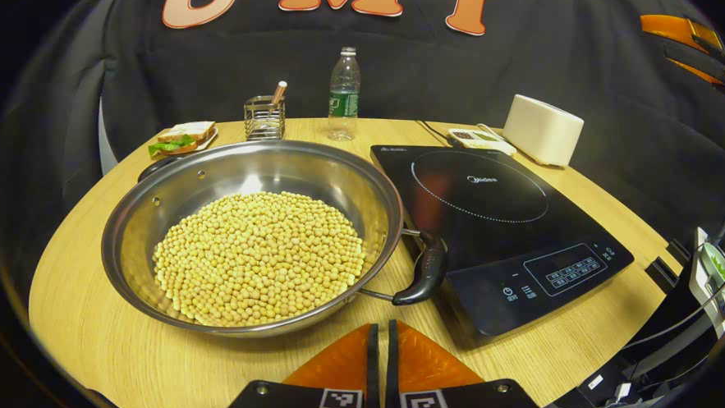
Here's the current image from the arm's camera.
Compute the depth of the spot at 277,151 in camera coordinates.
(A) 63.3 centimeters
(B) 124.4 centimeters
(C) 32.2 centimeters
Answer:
C
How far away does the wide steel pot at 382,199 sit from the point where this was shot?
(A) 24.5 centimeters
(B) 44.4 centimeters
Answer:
A
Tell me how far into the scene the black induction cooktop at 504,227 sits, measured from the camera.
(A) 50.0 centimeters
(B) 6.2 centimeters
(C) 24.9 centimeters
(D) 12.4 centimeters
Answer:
C
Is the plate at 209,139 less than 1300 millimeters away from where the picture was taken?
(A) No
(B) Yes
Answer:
B
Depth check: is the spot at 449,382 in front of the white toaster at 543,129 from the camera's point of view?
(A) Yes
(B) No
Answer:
A
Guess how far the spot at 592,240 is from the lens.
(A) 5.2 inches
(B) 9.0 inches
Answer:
B
